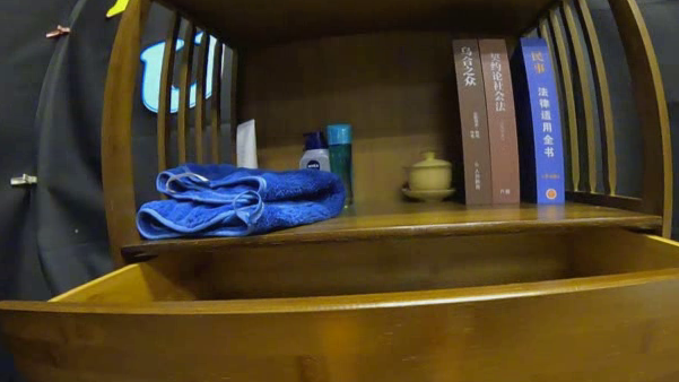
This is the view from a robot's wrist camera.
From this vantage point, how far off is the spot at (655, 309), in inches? The spot at (655, 309) sits about 4.3 inches away.
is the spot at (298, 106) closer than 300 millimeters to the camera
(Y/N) N.
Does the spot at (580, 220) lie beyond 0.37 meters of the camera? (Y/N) N.
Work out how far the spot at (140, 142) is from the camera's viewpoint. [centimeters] It's 99.3 centimeters away.
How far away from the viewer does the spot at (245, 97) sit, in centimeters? Roughly 66.8 centimeters.
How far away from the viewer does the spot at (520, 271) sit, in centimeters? The depth is 37.6 centimeters.
